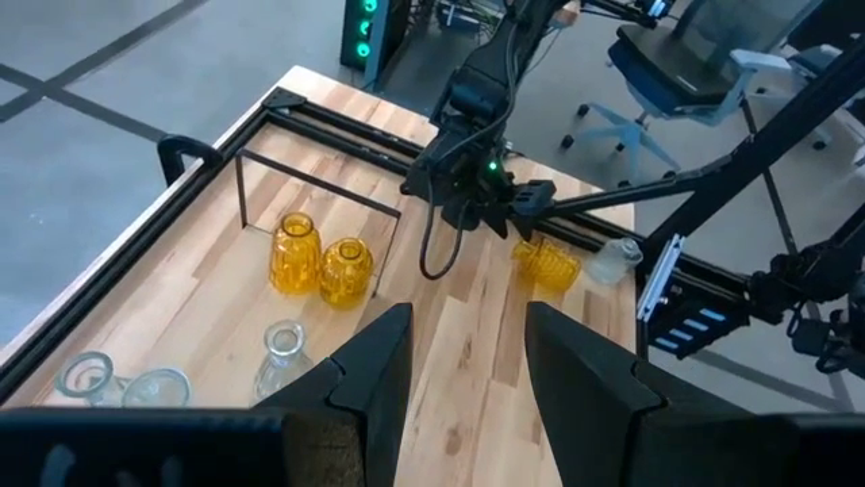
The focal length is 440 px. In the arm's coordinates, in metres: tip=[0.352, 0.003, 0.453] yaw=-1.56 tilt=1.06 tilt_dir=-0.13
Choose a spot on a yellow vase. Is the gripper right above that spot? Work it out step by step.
Yellow vase: pixel (295, 252)
Where the gripper would land: below the image
Error right in the image ≈ -0.097 m
Error up in the image ≈ 0.257 m
Image right, in the arm's axes = (cos(yaw), sin(yaw)) = (cos(-1.56), sin(-1.56)) = (0.011, -1.000)
Image up, in the arm's axes = (-sin(yaw), cos(yaw)) = (1.000, 0.011)
Move = error right × image right + error up × image up = -0.097 × (0.011, -1.000) + 0.257 × (1.000, 0.011) = (0.256, 0.100) m
Target = tip + move = (0.352, 0.003) + (0.256, 0.100) = (0.608, 0.103) m
Length of the move = √(0.256² + 0.100²) = 0.275 m
Lined up (within 0.02 m)? 0.275 ≥ 0.02, so no
